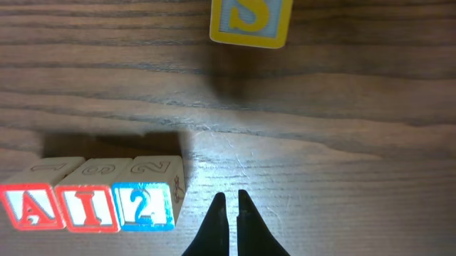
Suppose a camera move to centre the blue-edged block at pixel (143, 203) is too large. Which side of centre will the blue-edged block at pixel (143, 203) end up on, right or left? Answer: right
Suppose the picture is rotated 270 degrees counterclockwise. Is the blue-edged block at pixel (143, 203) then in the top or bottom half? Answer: top
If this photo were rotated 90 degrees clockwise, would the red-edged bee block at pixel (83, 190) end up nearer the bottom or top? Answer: top
